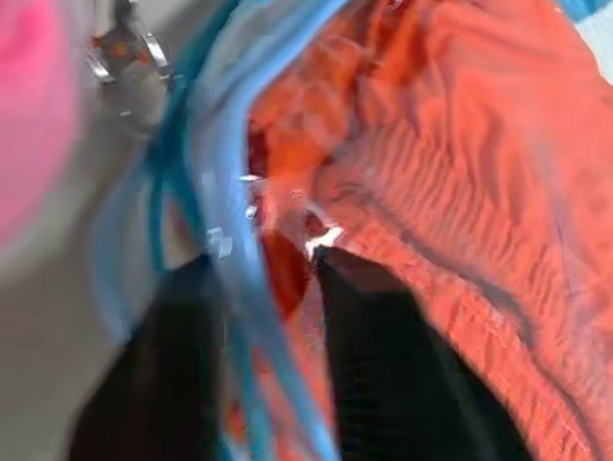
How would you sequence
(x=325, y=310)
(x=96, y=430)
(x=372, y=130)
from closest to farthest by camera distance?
(x=96, y=430)
(x=325, y=310)
(x=372, y=130)

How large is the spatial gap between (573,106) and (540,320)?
0.065 metres

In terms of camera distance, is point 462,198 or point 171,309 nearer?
point 171,309

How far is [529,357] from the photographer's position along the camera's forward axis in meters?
0.140

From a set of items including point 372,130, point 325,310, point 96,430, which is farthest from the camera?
point 372,130

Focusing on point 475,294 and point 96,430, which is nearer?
point 96,430

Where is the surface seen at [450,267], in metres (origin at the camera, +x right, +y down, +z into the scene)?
(0.029, 0.007, 0.133)

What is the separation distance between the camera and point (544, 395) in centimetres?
14.0

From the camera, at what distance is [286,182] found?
11.4 centimetres

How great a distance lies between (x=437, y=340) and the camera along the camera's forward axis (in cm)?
7.6

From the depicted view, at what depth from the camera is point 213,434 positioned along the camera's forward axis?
7.0cm

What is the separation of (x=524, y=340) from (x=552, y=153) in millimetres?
50

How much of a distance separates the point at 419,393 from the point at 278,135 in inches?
2.37

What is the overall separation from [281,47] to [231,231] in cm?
3.6

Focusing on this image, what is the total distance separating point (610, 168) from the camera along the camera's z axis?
7.12 inches

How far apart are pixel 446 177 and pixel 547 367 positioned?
1.81 inches

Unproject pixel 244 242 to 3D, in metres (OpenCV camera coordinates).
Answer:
(-0.009, 0.002, 0.093)

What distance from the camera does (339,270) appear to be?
0.088 m

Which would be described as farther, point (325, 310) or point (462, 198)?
point (462, 198)

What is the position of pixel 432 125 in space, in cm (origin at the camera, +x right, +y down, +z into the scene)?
(2.6, -2.2, 13.9)

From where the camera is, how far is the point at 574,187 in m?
0.166

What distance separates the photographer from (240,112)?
98 mm

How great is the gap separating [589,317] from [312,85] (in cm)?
8.6
